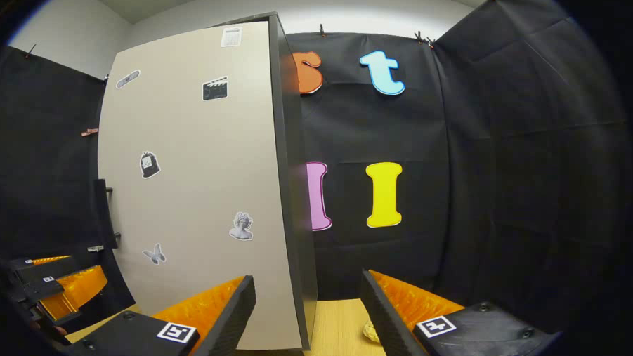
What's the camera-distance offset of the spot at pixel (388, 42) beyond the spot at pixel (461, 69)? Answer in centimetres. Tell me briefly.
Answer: The spot at pixel (388, 42) is 19.4 cm farther back.
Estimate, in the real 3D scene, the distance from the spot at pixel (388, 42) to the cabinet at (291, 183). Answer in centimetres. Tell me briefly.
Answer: It comes to 104.0 cm.
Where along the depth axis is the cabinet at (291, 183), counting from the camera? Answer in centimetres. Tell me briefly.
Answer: The cabinet at (291, 183) sits about 36.6 cm away.
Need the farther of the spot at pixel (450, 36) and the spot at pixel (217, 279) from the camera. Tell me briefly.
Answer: My answer is the spot at pixel (450, 36).
